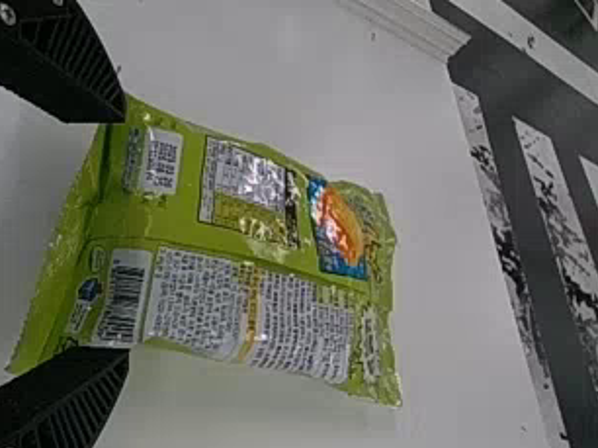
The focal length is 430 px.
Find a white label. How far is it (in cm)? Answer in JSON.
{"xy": [114, 335], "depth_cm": 19.5}
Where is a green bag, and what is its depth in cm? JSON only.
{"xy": [217, 261], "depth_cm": 22.5}
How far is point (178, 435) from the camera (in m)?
0.23
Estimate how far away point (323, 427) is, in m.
0.28
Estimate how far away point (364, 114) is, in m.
0.45
